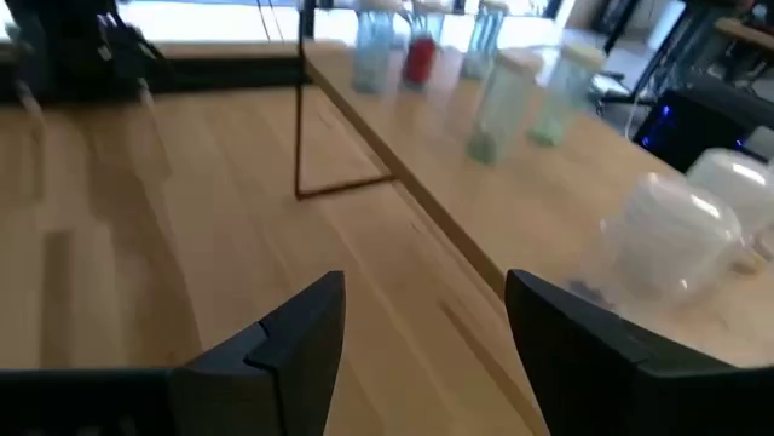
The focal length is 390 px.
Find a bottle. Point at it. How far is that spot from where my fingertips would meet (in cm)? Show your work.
Where the fingertips would meet: at (433, 285), depth ~ 10.9 cm
Bottle: at (582, 59), depth ~ 22.8 cm
Ahead = object depth - fingertip depth = 22.8 - 10.9 = 11.9 cm
Right of the fingertips ~ 9.9 cm
Down from the fingertips ~ -11.1 cm
Distance = sqrt(ahead**2 + right**2 + down**2) = sqrt(11.9**2 + 9.9**2 + (-11.1)**2) = 19.0 cm
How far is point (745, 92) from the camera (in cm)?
233.3
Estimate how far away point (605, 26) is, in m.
4.080
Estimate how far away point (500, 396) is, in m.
0.285
